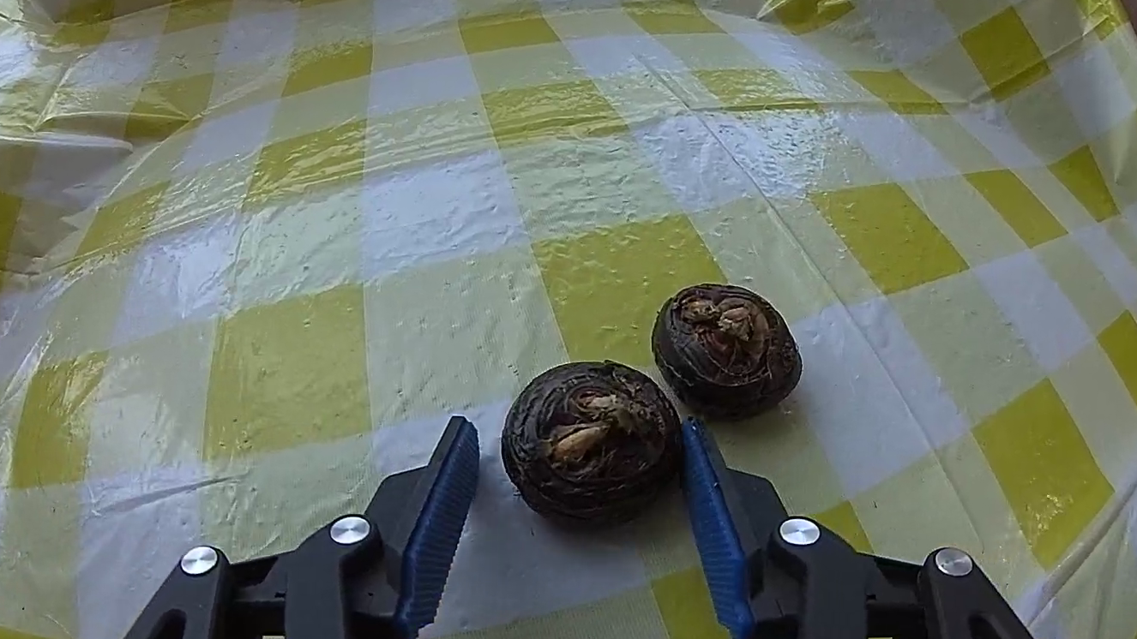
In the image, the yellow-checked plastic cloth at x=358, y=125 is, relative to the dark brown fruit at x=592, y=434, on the left.
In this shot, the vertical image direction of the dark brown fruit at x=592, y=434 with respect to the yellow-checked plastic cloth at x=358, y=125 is down.
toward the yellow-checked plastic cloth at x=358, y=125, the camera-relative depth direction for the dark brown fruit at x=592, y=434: farther
